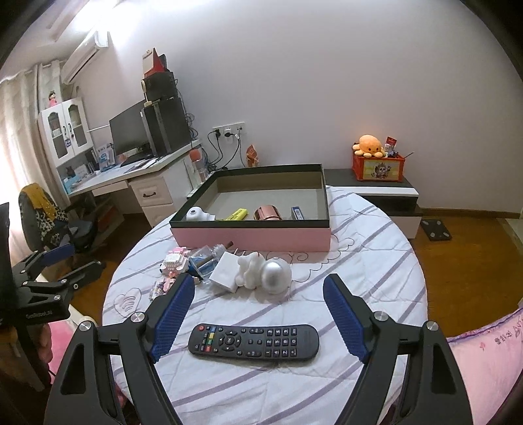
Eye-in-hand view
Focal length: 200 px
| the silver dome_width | 40mm |
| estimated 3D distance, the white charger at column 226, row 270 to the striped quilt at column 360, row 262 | 196mm |
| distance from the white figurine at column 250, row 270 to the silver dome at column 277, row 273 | 34mm |
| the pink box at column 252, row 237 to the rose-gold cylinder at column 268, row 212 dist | 51mm |
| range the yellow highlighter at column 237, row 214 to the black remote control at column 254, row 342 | 260mm |
